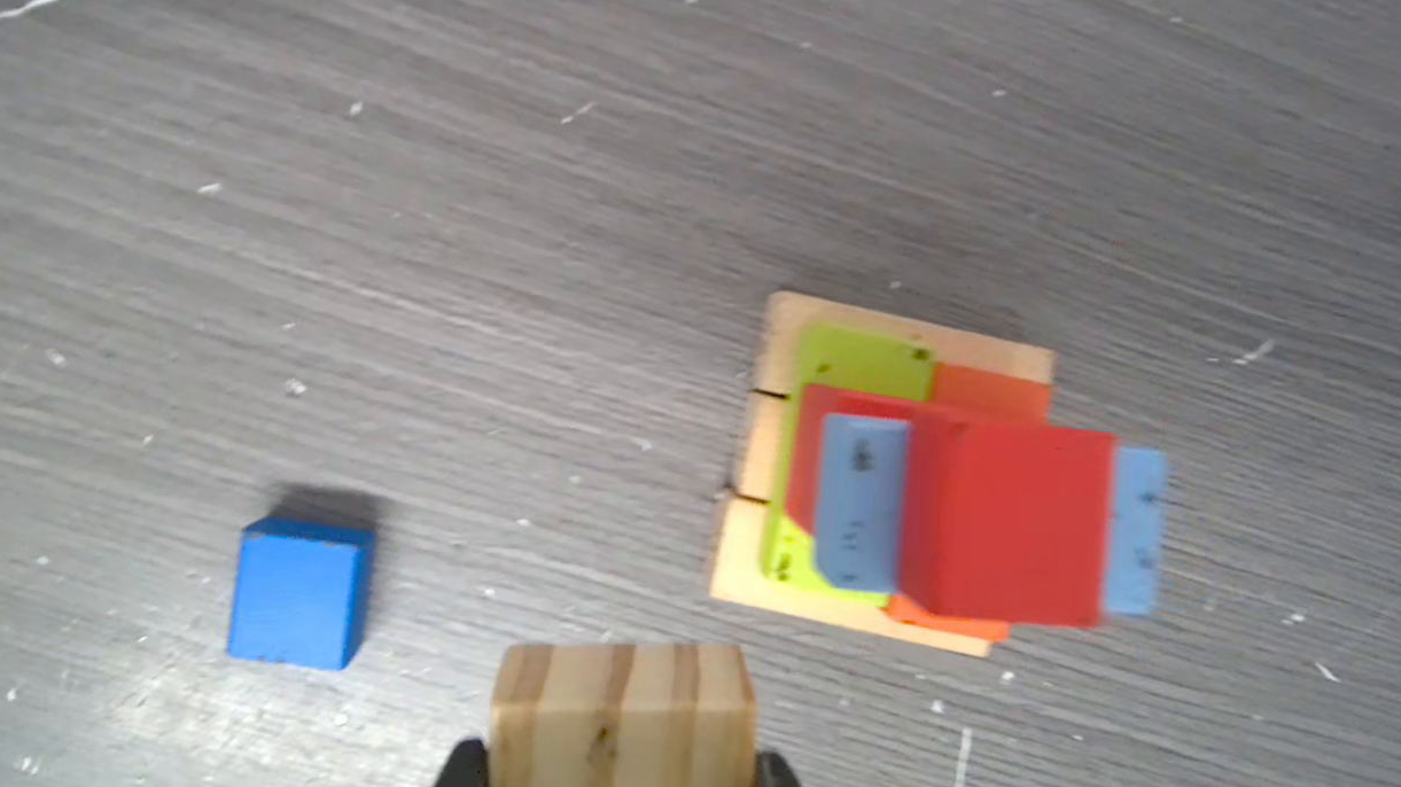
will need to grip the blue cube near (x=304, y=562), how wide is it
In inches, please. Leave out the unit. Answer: 1.2
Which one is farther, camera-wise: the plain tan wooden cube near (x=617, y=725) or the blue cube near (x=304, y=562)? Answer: blue cube
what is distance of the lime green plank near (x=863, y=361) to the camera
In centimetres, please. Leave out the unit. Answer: 18.0
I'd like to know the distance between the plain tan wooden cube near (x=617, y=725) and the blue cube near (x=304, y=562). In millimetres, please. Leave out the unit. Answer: 136
